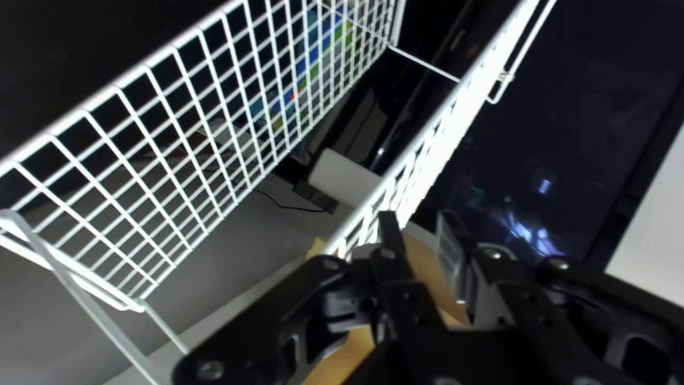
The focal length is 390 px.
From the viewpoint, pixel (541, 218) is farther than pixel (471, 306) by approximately 99.2cm.
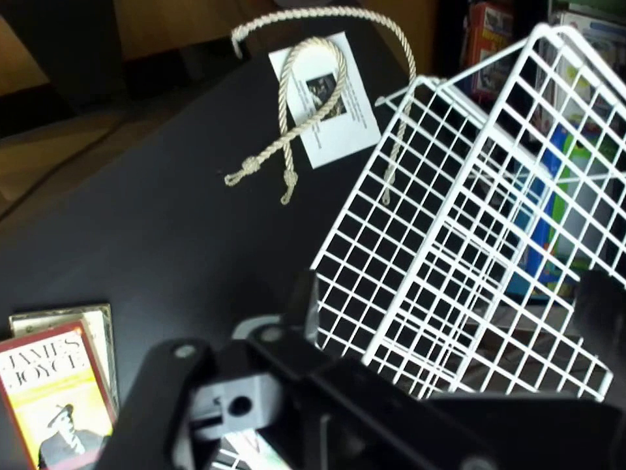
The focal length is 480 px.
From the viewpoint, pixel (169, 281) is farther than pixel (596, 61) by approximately 29.1cm.
